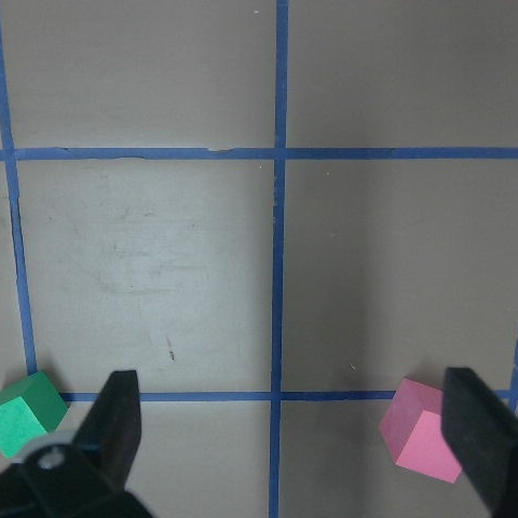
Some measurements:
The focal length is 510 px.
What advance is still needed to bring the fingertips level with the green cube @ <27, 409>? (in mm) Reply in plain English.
The green cube @ <27, 409> lies ahead of the gripper tips, along the gripper axis, by 260 millimetres.
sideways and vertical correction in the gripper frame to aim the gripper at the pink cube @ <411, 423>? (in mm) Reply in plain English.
In the gripper's frame, pointing the fingers straight at the pink cube @ <411, 423> calls for a shift of 124 millimetres to the right and 168 millimetres down.
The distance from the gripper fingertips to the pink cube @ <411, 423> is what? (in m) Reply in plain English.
Measured from the fingertips, the pink cube @ <411, 423> is 0.340 metres away.
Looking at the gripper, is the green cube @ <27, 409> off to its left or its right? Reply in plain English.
To center on the green cube @ <27, 409>, the arm must translate left.
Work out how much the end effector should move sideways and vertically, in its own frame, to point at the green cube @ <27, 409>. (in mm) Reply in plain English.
The in-plane displacement from the gripper axis to the green cube @ <27, 409> amounts to 219 millimetres to the left and 155 millimetres down.
